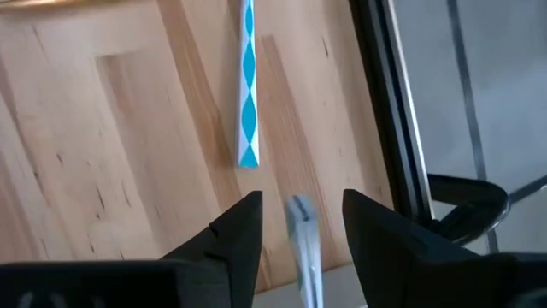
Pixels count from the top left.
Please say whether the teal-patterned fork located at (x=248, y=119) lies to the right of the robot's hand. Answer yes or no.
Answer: No.
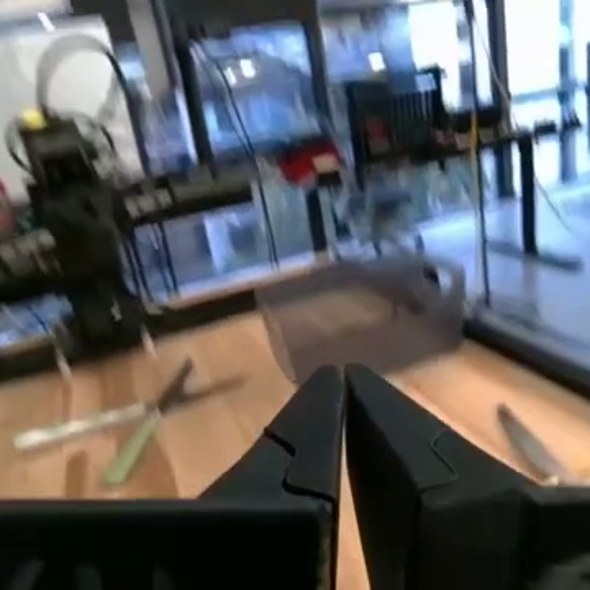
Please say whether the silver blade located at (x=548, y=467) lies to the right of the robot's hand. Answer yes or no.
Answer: Yes.
